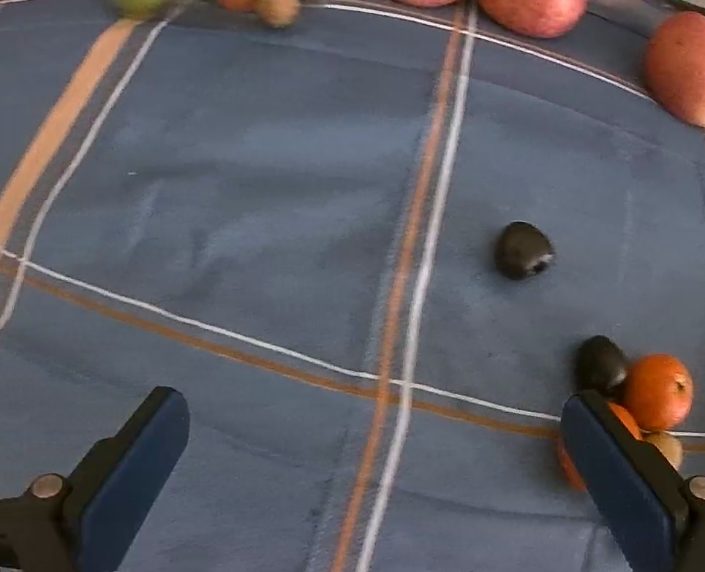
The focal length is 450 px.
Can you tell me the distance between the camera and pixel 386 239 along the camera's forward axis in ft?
0.643

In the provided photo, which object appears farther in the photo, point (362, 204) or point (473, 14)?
point (473, 14)

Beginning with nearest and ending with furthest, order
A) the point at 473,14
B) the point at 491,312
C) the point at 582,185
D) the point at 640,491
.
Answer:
the point at 640,491 < the point at 491,312 < the point at 582,185 < the point at 473,14

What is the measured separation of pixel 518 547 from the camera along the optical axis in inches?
6.12

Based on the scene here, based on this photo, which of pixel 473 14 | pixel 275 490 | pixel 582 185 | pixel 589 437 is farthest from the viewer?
pixel 473 14

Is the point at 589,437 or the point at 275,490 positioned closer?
the point at 589,437

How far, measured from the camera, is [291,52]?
0.229 m

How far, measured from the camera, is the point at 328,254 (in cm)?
19.2

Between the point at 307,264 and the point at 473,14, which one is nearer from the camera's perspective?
the point at 307,264

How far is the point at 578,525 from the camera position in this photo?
15.8 cm

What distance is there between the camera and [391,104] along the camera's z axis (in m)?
0.219

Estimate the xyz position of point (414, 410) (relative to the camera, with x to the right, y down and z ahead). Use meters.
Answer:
(0.024, 0.050, 0.173)

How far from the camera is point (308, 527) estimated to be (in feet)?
0.515

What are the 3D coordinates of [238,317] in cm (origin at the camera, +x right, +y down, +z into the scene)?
(-4.7, 1.3, 18.2)

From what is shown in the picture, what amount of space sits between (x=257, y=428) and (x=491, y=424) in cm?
9.4

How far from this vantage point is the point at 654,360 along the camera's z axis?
163mm

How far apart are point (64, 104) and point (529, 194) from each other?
0.271 m

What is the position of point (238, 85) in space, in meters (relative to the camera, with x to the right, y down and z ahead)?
(-0.062, -0.107, 0.220)

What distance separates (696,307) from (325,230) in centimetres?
19.8

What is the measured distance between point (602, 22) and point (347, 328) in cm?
30.4

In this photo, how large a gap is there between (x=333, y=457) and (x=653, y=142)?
0.251 metres

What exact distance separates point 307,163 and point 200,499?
6.15 inches

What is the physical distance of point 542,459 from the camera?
168mm
